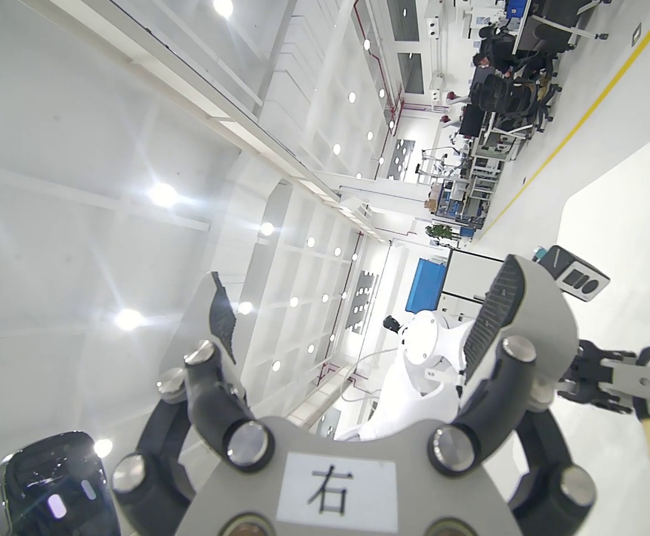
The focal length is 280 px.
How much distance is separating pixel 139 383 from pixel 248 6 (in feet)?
21.003

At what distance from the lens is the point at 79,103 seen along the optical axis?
3.103 meters

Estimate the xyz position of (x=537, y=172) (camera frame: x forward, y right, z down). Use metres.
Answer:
(3.369, 2.844, -1.269)

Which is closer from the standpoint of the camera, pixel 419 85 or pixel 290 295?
pixel 290 295

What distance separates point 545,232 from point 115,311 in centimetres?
565.8

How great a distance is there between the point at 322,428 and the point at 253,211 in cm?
518.4

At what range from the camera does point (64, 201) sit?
3.347 metres

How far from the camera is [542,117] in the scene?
3407 mm

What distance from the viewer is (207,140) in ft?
14.484

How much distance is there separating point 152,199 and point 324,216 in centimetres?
334.0

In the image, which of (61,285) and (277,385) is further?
(277,385)

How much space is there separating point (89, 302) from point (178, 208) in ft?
5.898

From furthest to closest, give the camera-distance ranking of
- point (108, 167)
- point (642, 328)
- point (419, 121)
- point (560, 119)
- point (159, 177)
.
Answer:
point (419, 121)
point (159, 177)
point (108, 167)
point (560, 119)
point (642, 328)

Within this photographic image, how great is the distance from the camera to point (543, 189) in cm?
299.6

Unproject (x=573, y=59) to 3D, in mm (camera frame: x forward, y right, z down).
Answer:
(2709, 2892, -2432)

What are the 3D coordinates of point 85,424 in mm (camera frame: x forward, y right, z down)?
(4150, -3608, 2353)

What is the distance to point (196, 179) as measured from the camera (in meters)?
4.454

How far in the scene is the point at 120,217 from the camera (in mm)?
3857

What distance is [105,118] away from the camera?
131.74 inches

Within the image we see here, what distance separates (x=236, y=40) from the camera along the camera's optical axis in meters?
4.168

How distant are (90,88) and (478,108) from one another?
529.8 centimetres

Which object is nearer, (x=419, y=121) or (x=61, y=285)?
(x=61, y=285)

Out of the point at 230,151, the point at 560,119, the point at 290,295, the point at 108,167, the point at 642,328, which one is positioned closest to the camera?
the point at 642,328
